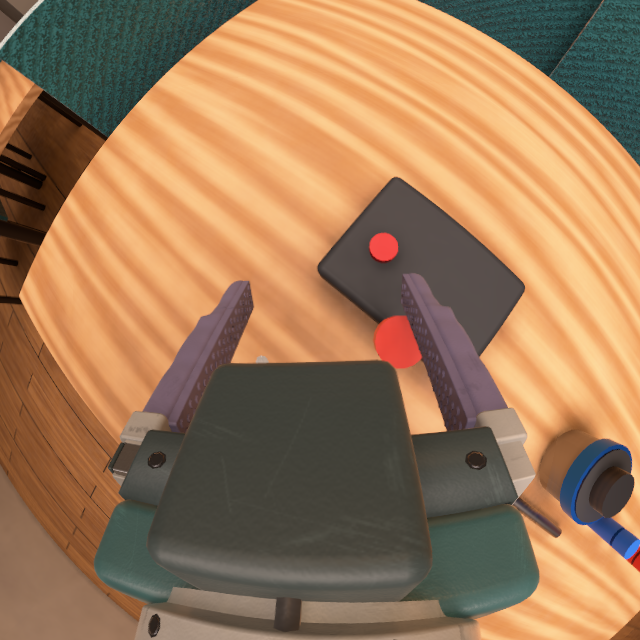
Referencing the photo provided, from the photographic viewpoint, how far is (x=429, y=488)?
0.165ft

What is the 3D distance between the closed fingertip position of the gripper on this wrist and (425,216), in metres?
0.172

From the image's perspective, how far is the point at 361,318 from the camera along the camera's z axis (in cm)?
32.6

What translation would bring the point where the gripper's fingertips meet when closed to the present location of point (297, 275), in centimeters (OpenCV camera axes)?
(-2.7, -3.2, 16.5)

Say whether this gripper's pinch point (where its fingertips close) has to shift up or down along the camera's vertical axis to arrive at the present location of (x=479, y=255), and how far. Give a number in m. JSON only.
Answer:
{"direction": "up", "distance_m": 0.047}

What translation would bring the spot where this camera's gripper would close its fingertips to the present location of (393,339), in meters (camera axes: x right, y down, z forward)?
(0.038, 0.027, 0.006)

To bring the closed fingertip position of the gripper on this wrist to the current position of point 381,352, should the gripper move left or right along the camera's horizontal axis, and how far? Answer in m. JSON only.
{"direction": "right", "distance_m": 0.031}

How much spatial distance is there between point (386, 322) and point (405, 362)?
0.083 feet

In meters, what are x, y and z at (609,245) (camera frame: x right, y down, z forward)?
(0.395, -0.102, 0.292)

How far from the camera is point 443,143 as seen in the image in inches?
12.56

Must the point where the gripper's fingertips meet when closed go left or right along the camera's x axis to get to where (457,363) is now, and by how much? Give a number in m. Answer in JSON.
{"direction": "right", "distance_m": 0.041}

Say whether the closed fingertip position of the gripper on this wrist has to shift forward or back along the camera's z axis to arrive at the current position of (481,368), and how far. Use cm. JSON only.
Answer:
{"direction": "back", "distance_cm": 7.6}

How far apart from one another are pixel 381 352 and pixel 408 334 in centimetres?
1.8

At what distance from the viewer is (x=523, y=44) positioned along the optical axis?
41.3 centimetres

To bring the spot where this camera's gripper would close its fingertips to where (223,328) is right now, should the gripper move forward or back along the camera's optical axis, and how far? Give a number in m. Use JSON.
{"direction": "back", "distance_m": 0.043}

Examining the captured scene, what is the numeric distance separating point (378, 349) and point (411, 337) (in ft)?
0.066

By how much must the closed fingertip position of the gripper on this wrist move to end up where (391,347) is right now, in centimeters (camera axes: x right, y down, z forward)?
(3.7, 3.1, 0.6)

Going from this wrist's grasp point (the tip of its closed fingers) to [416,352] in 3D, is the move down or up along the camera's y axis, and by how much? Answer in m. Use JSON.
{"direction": "down", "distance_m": 0.034}

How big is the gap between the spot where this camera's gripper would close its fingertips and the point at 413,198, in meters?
0.178

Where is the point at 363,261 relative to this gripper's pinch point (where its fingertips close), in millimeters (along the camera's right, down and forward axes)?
(37, -38, 119)
